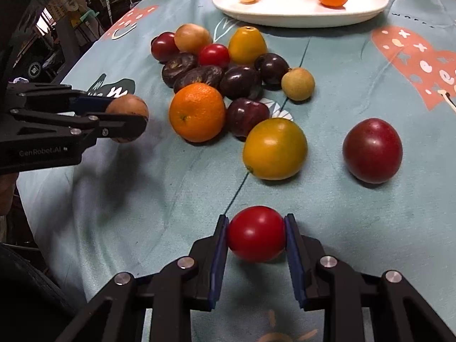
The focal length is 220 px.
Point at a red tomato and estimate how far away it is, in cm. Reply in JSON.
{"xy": [255, 232], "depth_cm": 10.2}
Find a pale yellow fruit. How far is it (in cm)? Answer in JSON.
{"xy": [297, 83], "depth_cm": 15.9}
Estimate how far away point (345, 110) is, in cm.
16.1
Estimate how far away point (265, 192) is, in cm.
14.3
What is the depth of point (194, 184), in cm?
15.4
